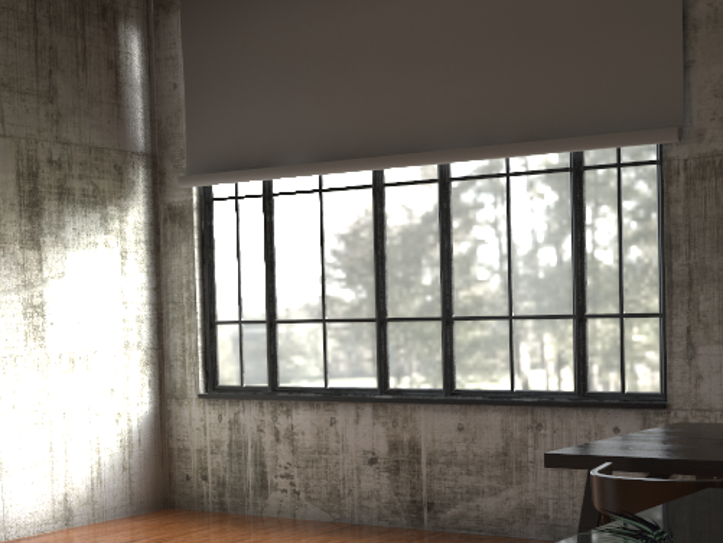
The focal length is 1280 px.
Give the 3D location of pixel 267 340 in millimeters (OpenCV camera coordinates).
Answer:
(-764, 568, 10613)

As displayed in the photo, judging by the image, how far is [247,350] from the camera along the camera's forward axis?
10.8 metres

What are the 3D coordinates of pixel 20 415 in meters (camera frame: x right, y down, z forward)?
(-2.59, 1.11, 10.00)

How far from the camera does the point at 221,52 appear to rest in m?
10.8

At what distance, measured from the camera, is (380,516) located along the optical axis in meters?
9.83

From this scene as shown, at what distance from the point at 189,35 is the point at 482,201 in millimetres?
3122

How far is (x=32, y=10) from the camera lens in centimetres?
1030

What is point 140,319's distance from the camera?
36.2 feet

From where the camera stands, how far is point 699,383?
828 cm

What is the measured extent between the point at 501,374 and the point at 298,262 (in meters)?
2.09

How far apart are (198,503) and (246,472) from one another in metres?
0.62

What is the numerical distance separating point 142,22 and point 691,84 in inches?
197

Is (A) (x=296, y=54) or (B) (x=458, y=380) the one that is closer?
(B) (x=458, y=380)

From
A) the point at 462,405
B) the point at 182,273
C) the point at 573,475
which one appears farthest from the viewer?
the point at 182,273

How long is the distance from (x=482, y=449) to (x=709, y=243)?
229 centimetres

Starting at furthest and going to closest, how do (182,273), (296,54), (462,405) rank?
1. (182,273)
2. (296,54)
3. (462,405)

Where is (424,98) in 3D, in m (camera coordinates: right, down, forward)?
(0.48, -1.27, 9.58)

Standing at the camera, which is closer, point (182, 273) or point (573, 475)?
point (573, 475)

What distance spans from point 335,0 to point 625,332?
347 cm

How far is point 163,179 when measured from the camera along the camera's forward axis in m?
11.2

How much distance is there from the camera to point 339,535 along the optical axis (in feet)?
31.2

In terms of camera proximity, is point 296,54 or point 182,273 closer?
point 296,54

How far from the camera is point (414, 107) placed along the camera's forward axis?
963cm
